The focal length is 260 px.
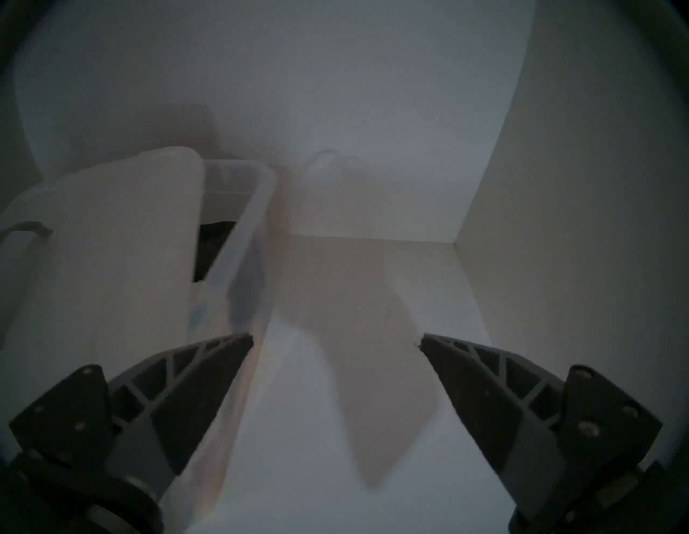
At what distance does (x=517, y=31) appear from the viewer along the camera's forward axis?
281 mm

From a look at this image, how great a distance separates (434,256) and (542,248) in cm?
24.5

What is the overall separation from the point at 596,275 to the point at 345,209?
412 mm

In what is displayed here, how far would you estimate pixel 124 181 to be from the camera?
264 millimetres

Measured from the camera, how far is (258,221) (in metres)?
0.248

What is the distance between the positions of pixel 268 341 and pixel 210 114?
1.241 feet

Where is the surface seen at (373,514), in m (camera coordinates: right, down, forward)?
(0.037, 0.278, 0.246)

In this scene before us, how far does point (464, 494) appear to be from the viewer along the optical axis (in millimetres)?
257

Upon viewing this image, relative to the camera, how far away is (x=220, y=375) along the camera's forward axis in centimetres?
8.6

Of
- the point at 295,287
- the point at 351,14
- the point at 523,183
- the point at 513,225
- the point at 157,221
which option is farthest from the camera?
the point at 295,287

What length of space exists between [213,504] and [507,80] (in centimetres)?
68.1

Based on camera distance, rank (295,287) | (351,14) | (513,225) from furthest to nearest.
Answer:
(295,287) → (513,225) → (351,14)

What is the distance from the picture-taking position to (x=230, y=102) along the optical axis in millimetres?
382

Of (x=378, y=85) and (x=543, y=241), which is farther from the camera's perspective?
(x=378, y=85)

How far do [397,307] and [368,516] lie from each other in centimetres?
30.0

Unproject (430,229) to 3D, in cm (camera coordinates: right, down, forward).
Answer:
(19.3, -7.5, 55.5)

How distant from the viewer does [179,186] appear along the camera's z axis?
253 millimetres

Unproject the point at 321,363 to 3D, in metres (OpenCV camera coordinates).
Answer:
(-0.028, 0.145, 0.376)

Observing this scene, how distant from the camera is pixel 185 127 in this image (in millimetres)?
408

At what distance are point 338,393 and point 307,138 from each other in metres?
0.397

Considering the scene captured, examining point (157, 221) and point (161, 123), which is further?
point (161, 123)

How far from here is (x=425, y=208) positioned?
1.699ft

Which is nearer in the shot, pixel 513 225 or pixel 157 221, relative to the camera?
pixel 157 221
